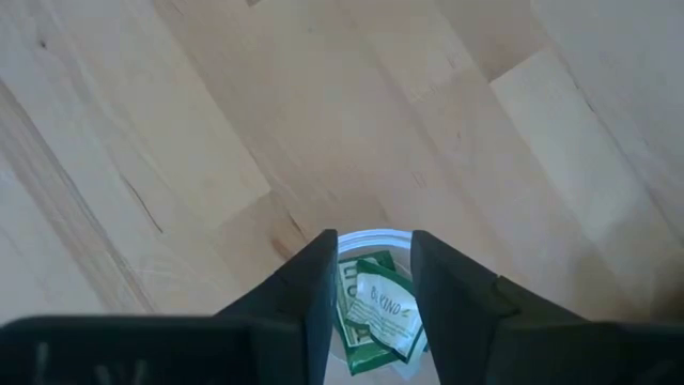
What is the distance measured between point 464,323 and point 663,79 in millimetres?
241

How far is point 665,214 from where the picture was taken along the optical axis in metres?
0.21

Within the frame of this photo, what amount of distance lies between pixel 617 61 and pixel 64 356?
278 mm

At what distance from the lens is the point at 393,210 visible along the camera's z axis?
20.5cm

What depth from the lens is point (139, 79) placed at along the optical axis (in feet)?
0.66

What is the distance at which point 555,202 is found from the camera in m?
0.21

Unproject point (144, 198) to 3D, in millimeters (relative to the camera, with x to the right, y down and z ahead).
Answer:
(-115, 4, 203)

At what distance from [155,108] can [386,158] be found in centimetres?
13.8

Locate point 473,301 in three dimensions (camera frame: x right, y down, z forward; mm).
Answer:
(24, 20, 64)

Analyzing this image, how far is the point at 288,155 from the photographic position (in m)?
0.20

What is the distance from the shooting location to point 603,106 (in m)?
0.21

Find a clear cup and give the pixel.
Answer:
[374, 232]

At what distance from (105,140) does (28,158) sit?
4.6 cm

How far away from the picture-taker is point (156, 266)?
203mm

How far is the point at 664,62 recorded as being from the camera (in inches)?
8.23
